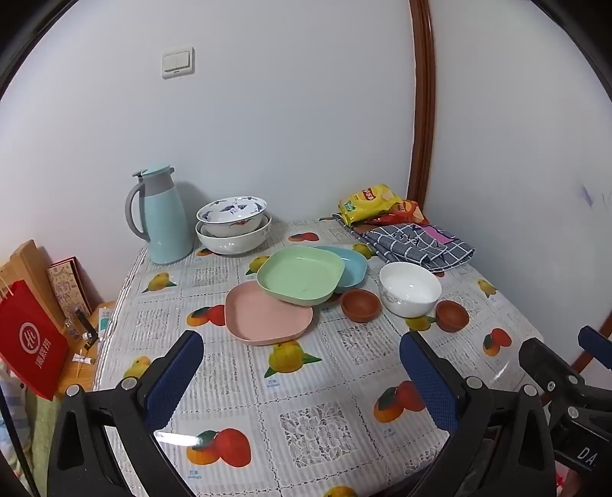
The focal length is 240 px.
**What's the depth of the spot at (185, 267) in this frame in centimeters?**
52.0

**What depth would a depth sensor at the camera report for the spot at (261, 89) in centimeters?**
50.6

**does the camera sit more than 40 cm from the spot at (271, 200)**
yes

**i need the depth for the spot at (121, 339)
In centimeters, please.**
32.7

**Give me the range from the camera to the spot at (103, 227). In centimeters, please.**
53.4

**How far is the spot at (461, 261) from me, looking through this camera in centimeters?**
52.3

